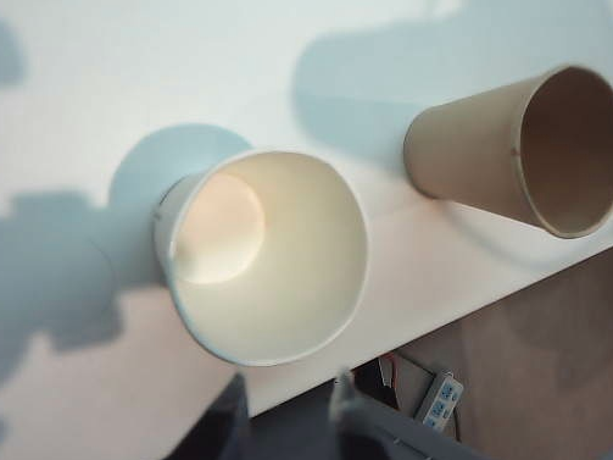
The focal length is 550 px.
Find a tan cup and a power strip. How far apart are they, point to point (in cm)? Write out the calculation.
Tan cup: pixel (531, 151), depth ≈ 30.2 cm
Power strip: pixel (441, 398), depth ≈ 125.5 cm
Offset across the image ≈ 53.0 cm
Depth offset = 125.5 - 30.2 = 95.3 cm
Distance = sqrt(offset across the image^2 + depth offset^2) = sqrt(53.0^2 + 95.3^2) = 109.0 cm
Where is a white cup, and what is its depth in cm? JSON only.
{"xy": [260, 234], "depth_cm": 27.5}
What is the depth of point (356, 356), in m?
0.31
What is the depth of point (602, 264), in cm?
159.6
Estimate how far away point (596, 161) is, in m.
0.27
